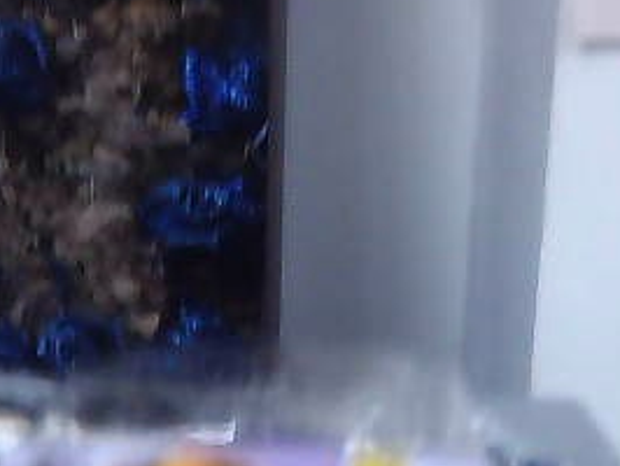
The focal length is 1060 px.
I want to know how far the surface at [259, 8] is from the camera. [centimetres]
approximately 53.1 cm
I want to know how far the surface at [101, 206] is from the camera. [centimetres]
approximately 51.7 cm
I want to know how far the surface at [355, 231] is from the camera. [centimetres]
approximately 64.6 cm
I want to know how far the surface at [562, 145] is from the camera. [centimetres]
approximately 44.9 cm
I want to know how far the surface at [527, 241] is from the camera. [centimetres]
approximately 48.3 cm
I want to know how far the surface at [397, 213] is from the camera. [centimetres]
approximately 64.5 cm
